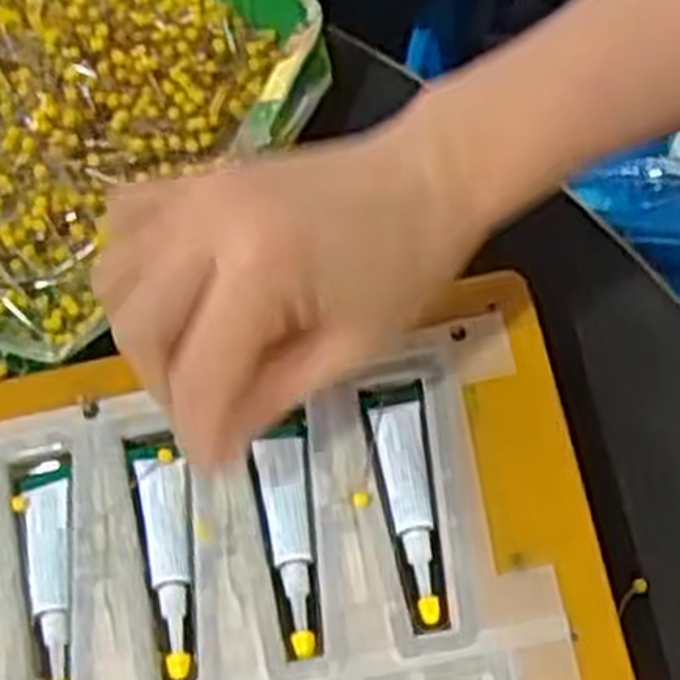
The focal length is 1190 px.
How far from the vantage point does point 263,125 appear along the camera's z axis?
492 millimetres

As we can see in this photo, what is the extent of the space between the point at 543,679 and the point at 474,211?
0.146m

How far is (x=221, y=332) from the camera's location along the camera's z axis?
34.7cm

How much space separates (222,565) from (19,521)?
0.252 ft

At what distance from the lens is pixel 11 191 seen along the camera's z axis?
52.1cm

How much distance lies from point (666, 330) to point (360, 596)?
0.575 ft

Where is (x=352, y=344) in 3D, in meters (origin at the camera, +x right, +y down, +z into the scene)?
(0.004, 0.002, 0.362)

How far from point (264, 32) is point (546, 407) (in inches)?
9.38

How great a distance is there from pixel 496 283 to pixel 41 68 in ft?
0.761

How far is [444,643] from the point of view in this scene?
37.0 centimetres

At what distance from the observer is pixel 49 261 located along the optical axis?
1.654 feet

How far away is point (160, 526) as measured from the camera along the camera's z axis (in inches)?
16.15

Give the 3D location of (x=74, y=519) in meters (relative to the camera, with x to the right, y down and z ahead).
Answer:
(-0.093, 0.063, 0.417)

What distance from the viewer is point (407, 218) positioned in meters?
0.353

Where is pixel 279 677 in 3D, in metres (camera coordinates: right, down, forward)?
(-0.020, 0.109, 0.373)

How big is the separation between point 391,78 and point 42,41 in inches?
5.97

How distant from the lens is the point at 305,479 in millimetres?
407

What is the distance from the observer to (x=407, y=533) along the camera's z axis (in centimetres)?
39.3

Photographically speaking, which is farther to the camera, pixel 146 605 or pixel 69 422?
pixel 69 422
